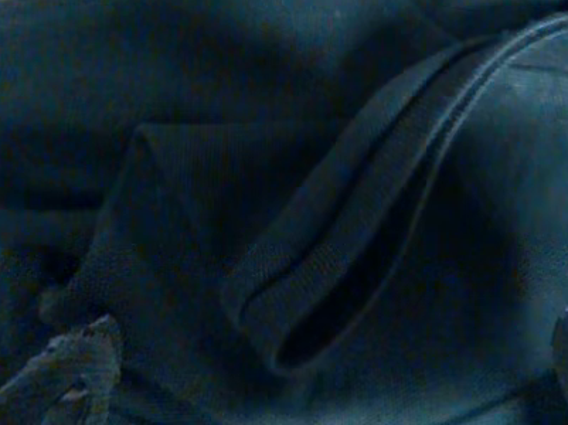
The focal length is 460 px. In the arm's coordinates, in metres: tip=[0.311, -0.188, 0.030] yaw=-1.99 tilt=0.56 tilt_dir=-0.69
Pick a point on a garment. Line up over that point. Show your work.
Garment: at (123, 106)
Spot straight below the gripper: (318, 306)
Gap right in the picture ≈ -0.052 m
Gap up in the picture ≈ 0.052 m
Picture right, in the arm's axes = (cos(yaw), sin(yaw)) = (cos(-1.99), sin(-1.99)) = (-0.407, -0.913)
Picture up, in the arm's axes = (-sin(yaw), cos(yaw)) = (0.913, -0.407)
Move = gap right × picture right + gap up × picture up = -0.052 × (-0.407, -0.913) + 0.052 × (0.913, -0.407) = (0.069, 0.026) m
New position = tip + move = (0.311, -0.188) + (0.069, 0.026) = (0.380, -0.162) m
Length of the move = √(0.069² + 0.026²) = 0.074 m
Lined up before moving (within 0.02 m)? 0.074 ≥ 0.02, so no
